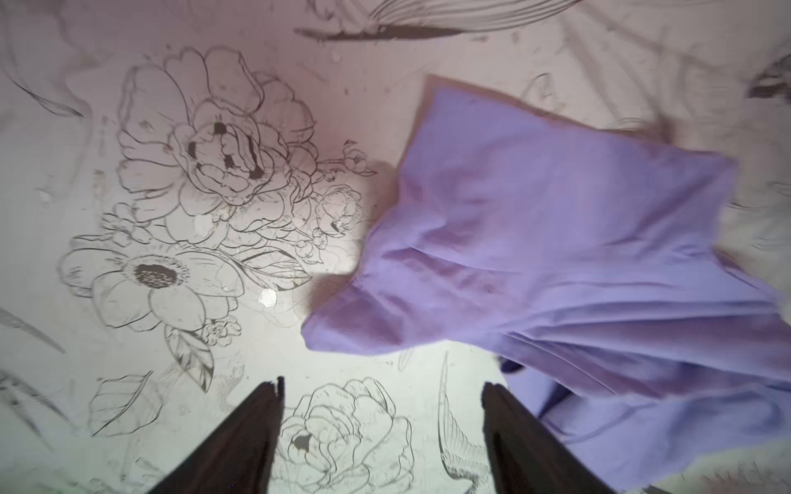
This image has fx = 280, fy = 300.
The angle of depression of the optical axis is 71°.
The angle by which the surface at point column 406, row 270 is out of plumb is 72°.
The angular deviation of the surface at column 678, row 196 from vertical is 50°.
